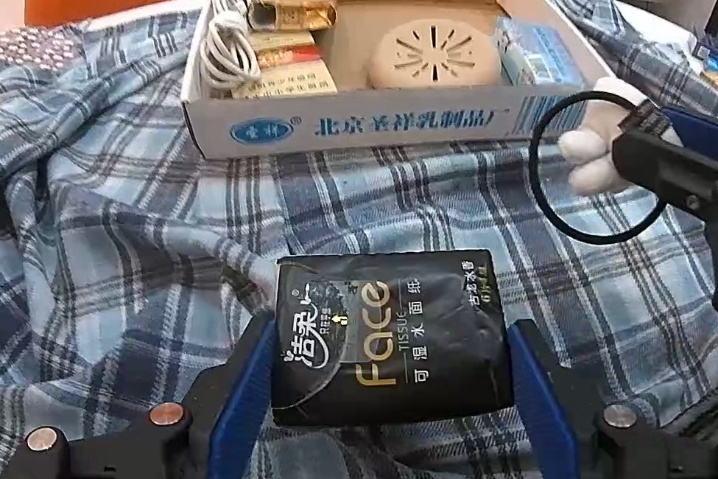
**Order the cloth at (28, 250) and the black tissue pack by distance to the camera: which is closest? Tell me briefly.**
The black tissue pack, by the look of it.

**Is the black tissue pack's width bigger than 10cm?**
no

